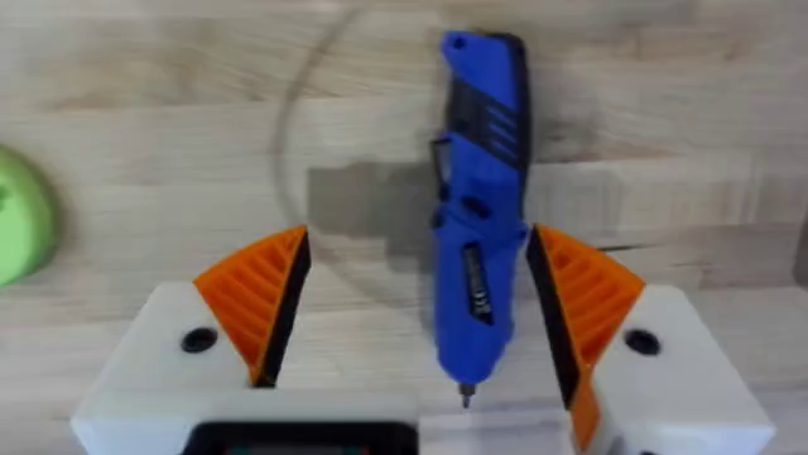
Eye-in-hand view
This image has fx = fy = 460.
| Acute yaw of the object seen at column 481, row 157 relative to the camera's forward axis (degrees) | 1 |
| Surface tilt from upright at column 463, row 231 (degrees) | 73 |
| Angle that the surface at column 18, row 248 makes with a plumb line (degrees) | 88 |
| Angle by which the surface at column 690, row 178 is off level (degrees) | 0 |
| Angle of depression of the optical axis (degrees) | 73 |
